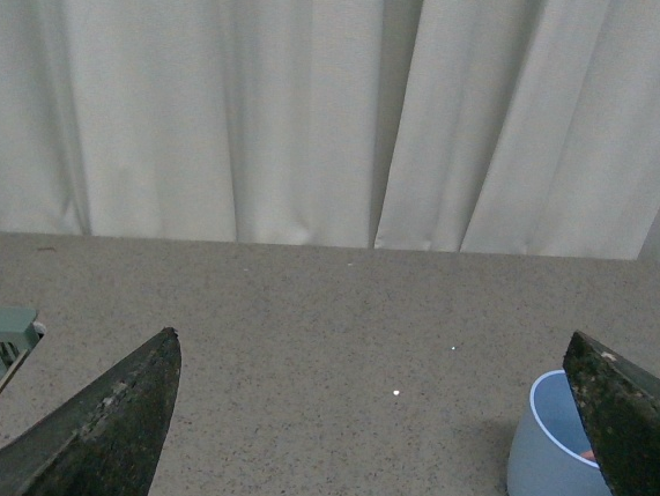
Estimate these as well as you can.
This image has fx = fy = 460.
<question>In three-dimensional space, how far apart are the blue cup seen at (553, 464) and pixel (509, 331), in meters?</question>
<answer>Approx. 0.249 m</answer>
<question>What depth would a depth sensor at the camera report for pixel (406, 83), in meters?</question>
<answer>Approx. 0.541 m</answer>
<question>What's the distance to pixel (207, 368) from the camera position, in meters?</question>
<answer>Approx. 0.455 m</answer>
